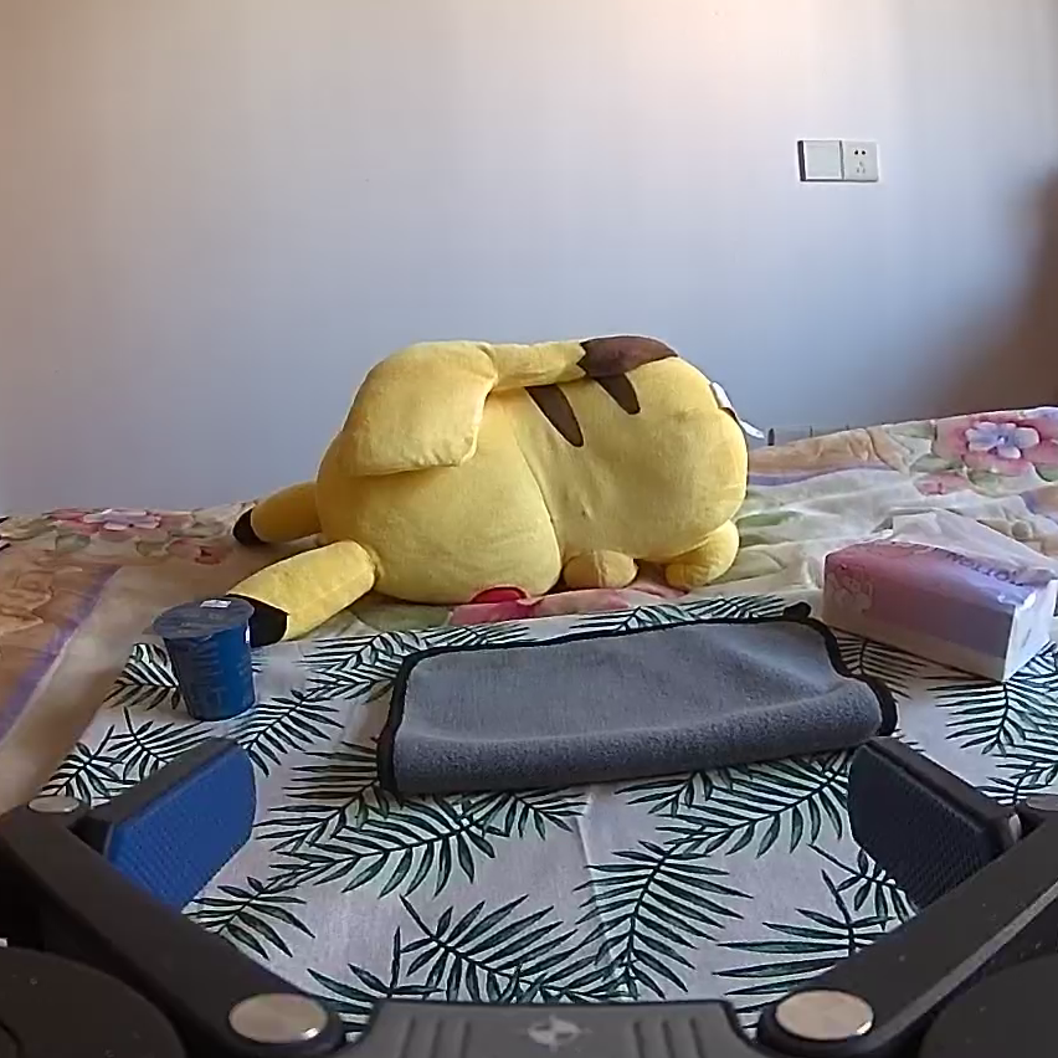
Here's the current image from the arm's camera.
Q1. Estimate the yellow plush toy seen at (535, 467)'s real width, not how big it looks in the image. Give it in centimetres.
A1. 22.2 cm.

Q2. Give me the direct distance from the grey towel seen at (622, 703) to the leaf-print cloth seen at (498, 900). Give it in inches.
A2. 7.2 in.

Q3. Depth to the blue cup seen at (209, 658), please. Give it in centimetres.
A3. 56.0 cm.

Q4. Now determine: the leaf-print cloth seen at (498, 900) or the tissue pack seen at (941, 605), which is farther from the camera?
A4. The tissue pack.

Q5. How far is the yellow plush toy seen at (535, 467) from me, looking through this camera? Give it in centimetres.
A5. 79.4 cm.

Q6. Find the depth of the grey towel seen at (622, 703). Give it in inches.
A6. 22.0 in.

